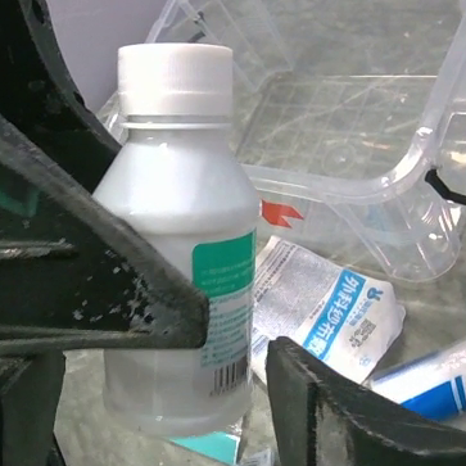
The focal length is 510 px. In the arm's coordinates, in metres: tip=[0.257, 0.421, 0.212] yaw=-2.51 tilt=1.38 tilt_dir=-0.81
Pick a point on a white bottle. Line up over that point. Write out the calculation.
White bottle: pixel (176, 184)
Going straight down, the gripper lands at: (173, 340)
Error right in the picture ≈ 0.027 m
Error up in the picture ≈ 0.022 m
Picture right, in the arm's axes = (cos(yaw), sin(yaw)) = (cos(-2.51), sin(-2.51)) = (-0.807, -0.590)
Picture up, in the arm's axes = (-sin(yaw), cos(yaw)) = (0.590, -0.807)
Move = error right · picture right + error up · picture up = 0.027 · (-0.807, -0.590) + 0.022 · (0.590, -0.807) = (-0.009, -0.034) m
Target = tip + move = (0.257, 0.421) + (-0.009, -0.034) = (0.248, 0.387) m
Length of the move = √((-0.009)² + (-0.034)²) = 0.035 m
Lined up to begin with (within 0.02 m)? 0.035 ≥ 0.02, so no
